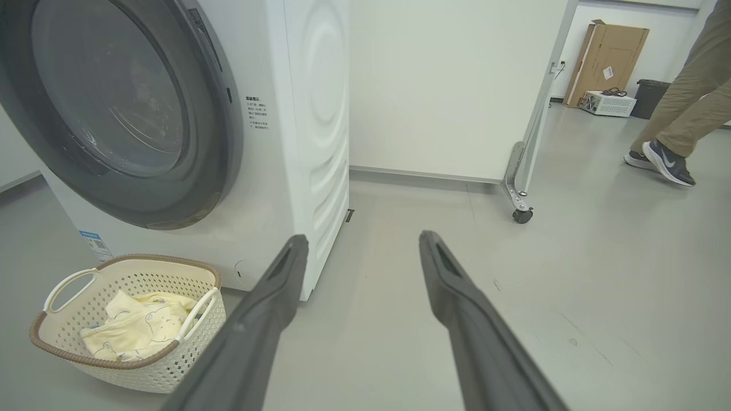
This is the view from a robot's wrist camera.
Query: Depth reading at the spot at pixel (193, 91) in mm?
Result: 393 mm.
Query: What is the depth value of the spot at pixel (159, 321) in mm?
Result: 479 mm.
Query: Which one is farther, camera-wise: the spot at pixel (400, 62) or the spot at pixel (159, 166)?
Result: The spot at pixel (400, 62).
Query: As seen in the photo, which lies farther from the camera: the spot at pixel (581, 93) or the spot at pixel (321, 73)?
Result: The spot at pixel (581, 93).
